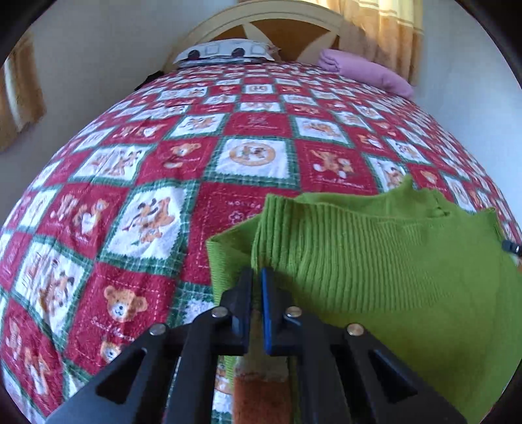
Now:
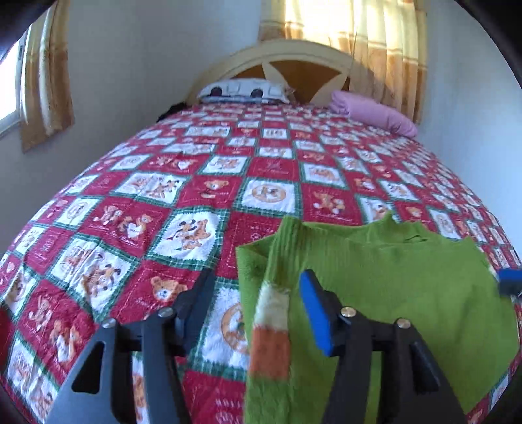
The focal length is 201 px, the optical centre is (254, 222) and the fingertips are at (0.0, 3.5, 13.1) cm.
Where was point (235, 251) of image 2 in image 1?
[207, 243]
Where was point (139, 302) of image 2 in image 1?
[94, 323]
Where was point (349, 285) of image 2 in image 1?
[371, 279]
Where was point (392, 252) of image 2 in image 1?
[418, 231]
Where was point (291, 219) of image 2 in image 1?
[279, 198]
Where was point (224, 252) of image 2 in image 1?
[192, 244]
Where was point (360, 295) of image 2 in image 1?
[385, 291]
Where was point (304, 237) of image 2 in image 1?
[300, 218]
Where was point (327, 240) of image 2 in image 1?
[332, 220]
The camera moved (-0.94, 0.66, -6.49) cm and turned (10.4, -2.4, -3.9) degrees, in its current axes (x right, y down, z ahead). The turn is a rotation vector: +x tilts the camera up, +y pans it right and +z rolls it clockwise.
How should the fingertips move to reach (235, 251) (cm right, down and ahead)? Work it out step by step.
Same point in image 1: (207, 243)
Lens distortion: small
Corrected for the turn = (207, 243) rotated by (-10.4, 2.4, 3.9) degrees = (212, 278)
Disparity in y = 278 - 251 = 27 px
Pixels from centre = 278 - 222 = 56 px
Depth = (focal length * move down - pixels from centre * move ahead) / disparity = (201 * 0.66 - 56 * (-6.49)) / 27 = (132.66 - (-363.44)) / 27 = 496.1 / 27 = 18.4 cm
Right of the camera = (x - centre x) * depth / focal length = (235 - 254) * 18.4 / 201 = -1.7 cm
Down from the camera = (y - centre y) * depth / focal length = (251 - 222) * 18.4 / 201 = 2.7 cm
Offset = (right, down, depth) - fingertips = (-1.7, 2.7, 18.4) - (0.0, 3.5, 13.1) = (-1.7, -0.8, 5.3) cm
Between the fingers? no
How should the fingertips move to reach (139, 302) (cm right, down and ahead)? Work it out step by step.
Same point in image 1: (94, 323)
Lens distortion: too large to triangulate
Estimated depth: about 14.9 cm
Right of the camera: about -10.4 cm
Down from the camera: about 7.2 cm
Offset = (right, down, depth) - fingertips = (-10.4, 7.2, 14.9) - (0.0, 3.5, 13.1) = (-10.4, 3.7, 1.8) cm
Between the fingers? no
